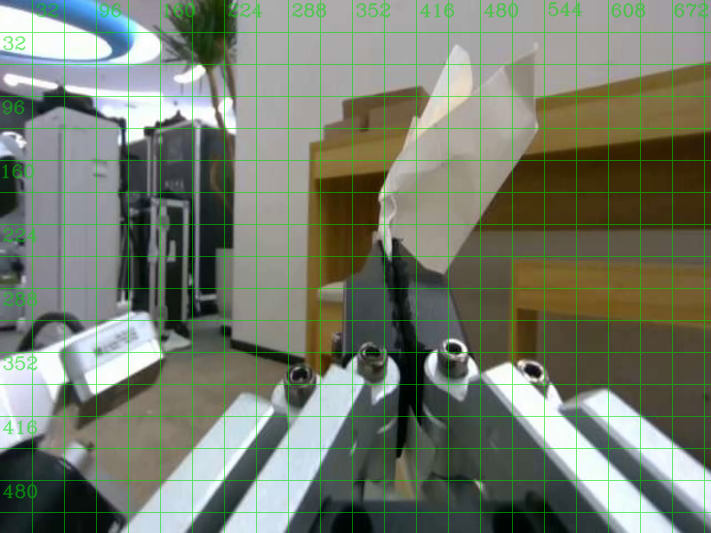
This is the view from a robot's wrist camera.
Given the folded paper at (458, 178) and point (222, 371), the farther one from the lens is point (222, 371).
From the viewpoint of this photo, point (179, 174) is 10.7 feet away.
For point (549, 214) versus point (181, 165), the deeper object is point (181, 165).
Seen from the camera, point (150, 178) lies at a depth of 11.6 feet.
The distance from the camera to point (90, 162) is 6.7 feet.
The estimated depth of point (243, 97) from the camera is 7.5 feet.
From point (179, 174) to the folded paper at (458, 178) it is 11.7 feet.
